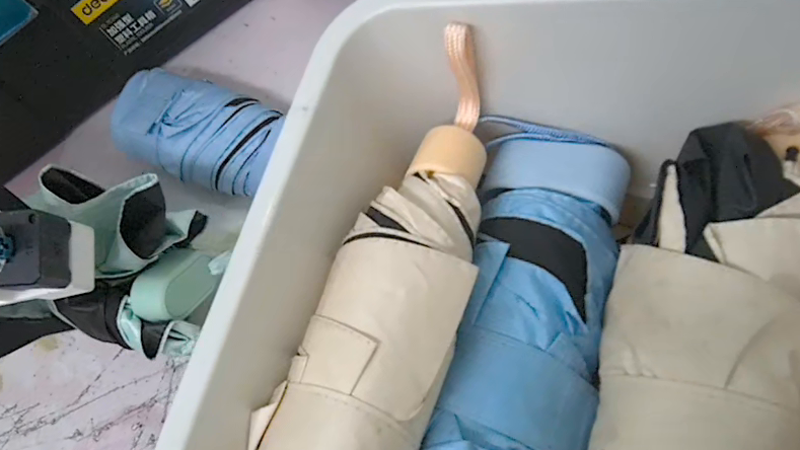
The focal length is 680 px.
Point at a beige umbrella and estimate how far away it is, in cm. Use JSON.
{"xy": [342, 423], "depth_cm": 21.5}
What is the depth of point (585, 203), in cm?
25.7
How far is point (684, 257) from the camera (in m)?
0.209
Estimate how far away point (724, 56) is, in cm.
21.2
